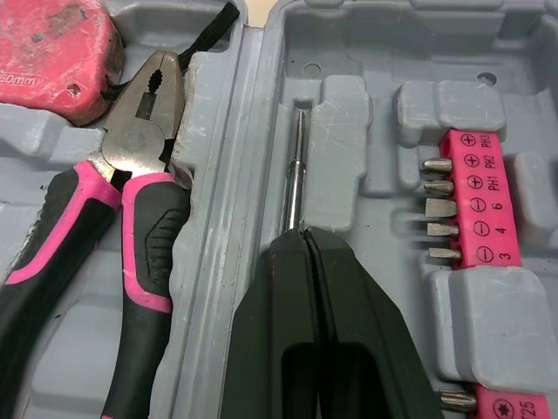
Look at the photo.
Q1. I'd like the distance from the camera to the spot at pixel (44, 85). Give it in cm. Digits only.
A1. 12.6

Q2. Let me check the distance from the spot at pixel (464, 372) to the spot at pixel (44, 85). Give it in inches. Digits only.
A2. 6.5

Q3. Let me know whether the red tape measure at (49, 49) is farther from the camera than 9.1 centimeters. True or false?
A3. True.

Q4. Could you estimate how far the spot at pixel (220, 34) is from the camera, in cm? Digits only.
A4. 13.8

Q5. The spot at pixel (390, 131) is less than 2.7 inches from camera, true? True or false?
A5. False.

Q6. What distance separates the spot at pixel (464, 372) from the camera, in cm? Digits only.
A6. 8.7

